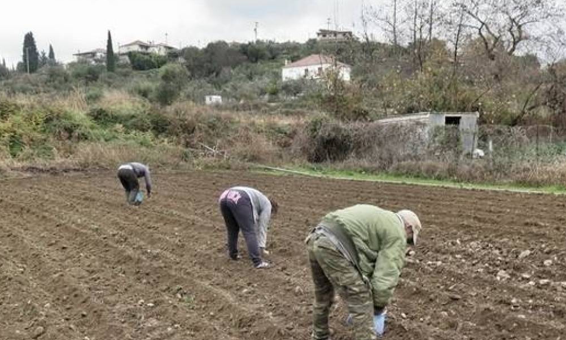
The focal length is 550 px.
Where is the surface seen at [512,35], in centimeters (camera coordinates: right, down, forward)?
(1156, -676, 2831)

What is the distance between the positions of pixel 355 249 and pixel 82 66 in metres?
58.7

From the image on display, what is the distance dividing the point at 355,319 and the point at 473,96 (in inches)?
832

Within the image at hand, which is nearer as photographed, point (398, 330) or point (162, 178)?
point (398, 330)

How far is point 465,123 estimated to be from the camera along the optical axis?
1923 cm

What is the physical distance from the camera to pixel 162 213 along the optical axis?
10.7 m

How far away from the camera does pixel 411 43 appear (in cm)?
2781

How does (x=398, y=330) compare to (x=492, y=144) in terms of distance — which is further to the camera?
(x=492, y=144)

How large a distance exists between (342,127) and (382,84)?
173 inches

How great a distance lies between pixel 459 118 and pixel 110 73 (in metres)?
43.9

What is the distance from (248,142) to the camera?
23741 millimetres

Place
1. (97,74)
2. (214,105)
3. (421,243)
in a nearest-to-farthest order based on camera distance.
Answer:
(421,243)
(214,105)
(97,74)

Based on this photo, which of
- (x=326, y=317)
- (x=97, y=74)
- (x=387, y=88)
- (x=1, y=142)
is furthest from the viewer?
(x=97, y=74)

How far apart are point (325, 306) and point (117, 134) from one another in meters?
20.7

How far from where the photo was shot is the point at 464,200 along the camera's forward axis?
38.8ft

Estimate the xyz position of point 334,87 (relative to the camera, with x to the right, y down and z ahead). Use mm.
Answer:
(2364, -3809, 25614)

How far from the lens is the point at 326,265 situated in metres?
4.13

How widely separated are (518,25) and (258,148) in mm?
15048

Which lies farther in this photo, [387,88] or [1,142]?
[387,88]

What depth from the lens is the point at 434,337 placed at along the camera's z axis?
476cm

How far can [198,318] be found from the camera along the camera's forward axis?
5378 mm

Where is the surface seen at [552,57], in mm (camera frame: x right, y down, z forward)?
(12233, -5087, 25513)

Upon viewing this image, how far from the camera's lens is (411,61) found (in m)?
27.2
